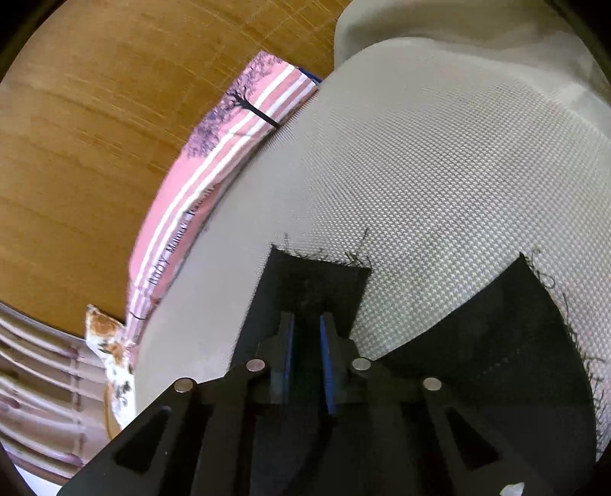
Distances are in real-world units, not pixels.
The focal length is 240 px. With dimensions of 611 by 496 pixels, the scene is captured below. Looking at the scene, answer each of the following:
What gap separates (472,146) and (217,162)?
314mm

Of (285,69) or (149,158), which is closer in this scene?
(285,69)

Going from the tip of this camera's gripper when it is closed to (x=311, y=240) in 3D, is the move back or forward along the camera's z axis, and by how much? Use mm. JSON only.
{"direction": "forward", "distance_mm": 64}

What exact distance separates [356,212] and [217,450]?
0.162 m

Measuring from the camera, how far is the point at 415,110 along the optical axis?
0.152 m

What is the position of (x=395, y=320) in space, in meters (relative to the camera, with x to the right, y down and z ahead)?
(0.052, 0.035, 0.124)

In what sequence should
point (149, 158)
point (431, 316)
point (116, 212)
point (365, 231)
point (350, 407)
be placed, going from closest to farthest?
point (350, 407)
point (431, 316)
point (365, 231)
point (149, 158)
point (116, 212)

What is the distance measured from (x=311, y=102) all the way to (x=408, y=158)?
0.199 metres

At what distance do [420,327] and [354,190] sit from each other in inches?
4.43

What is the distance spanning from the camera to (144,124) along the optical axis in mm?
345

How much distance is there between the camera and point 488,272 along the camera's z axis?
0.093 metres

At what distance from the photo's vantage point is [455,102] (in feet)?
0.412

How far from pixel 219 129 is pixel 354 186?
24.1cm

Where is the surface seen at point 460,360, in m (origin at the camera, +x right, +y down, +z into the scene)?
(0.076, 0.049, 0.088)

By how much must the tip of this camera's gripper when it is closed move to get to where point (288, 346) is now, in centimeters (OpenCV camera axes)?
(-0.8, 0.1, -3.4)

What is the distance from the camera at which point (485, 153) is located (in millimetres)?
104

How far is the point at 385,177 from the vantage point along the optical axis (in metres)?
0.157

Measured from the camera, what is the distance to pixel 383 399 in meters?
0.063

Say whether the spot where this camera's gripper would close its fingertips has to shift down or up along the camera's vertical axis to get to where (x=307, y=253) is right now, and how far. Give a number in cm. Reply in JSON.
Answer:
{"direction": "up", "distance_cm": 4.1}

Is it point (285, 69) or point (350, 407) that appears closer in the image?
point (350, 407)

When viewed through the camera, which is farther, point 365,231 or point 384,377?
point 365,231

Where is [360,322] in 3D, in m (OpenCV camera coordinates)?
(0.035, 0.039, 0.139)

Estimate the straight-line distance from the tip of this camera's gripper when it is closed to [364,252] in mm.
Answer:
61

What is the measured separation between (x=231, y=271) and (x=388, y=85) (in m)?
0.275

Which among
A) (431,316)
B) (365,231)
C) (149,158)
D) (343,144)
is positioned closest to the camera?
(431,316)

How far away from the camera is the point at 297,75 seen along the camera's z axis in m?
0.242

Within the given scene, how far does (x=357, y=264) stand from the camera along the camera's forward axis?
155 mm
